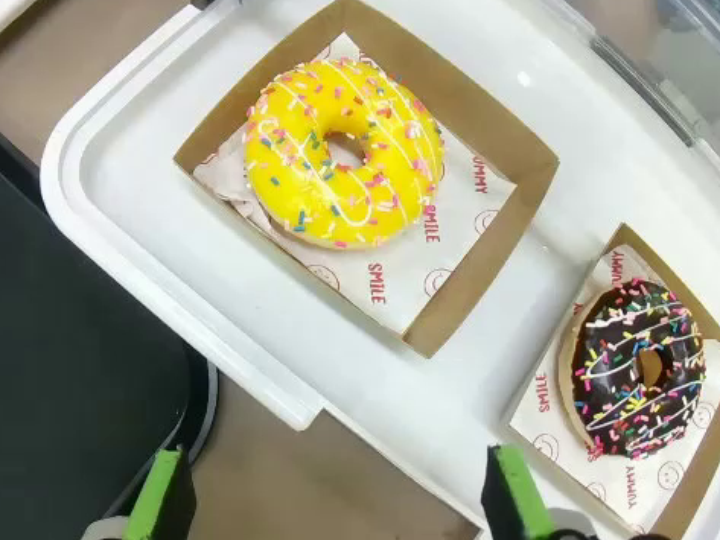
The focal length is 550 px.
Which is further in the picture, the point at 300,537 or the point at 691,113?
the point at 691,113

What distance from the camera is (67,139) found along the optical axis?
225 millimetres

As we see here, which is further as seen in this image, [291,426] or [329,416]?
[329,416]

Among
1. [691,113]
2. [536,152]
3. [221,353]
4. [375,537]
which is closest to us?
[221,353]

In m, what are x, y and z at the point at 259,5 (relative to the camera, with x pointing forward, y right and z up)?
(0.276, -0.053, 0.147)

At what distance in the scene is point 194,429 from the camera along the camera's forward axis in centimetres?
22.8

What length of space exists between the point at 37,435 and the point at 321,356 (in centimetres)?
14.2

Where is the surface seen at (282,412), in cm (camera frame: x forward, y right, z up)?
(22.4, -3.2, -6.0)

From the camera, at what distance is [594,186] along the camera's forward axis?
0.310 metres

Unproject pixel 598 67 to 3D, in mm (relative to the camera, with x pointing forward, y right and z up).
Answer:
(321, 158, 133)

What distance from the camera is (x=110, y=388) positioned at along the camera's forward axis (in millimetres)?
230

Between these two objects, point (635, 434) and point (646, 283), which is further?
point (646, 283)

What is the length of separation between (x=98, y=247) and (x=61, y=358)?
5.8cm

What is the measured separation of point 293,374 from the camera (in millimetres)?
228

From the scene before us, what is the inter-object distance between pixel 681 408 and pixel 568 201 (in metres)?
0.132

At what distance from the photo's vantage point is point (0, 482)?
8.19 inches

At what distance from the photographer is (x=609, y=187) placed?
31.3 centimetres

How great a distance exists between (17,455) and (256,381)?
0.411 ft

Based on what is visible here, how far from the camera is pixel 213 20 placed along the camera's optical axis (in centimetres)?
25.5

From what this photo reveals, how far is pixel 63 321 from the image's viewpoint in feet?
0.758

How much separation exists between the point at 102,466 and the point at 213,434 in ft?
0.182

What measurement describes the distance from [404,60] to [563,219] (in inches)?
4.94

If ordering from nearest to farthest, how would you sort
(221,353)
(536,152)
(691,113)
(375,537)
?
(221,353), (375,537), (536,152), (691,113)
